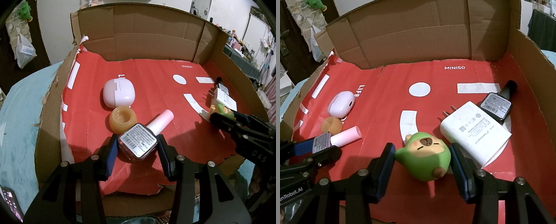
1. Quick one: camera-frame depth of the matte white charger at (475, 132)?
About 116 millimeters.
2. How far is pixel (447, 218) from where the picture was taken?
I'd say 92 millimeters.
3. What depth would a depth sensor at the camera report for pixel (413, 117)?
174 millimeters or so.
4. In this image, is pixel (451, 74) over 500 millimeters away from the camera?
no
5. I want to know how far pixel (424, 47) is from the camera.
Around 228 millimeters.
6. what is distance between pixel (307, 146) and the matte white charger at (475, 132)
The distance is about 212 millimeters.
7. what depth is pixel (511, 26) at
The camera is 150 millimeters from pixel (511, 26).
